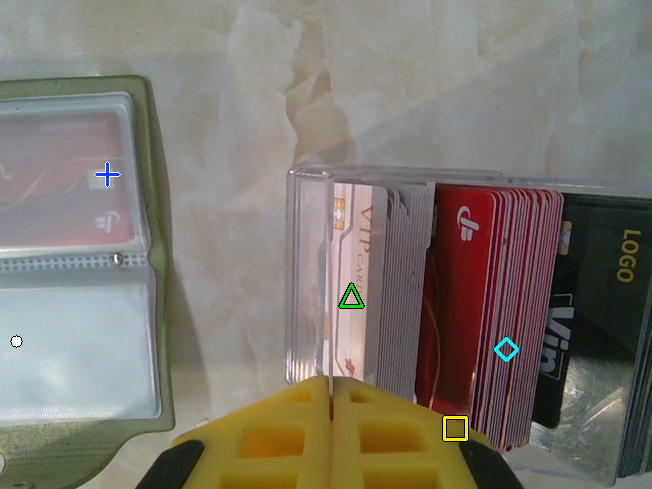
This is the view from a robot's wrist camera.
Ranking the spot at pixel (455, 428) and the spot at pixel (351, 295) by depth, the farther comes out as the spot at pixel (351, 295).
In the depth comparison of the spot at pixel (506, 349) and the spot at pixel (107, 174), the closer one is the spot at pixel (506, 349).
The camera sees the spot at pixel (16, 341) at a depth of one hundred seventy-five millimetres.
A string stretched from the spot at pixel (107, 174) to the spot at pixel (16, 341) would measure eighty-five millimetres.
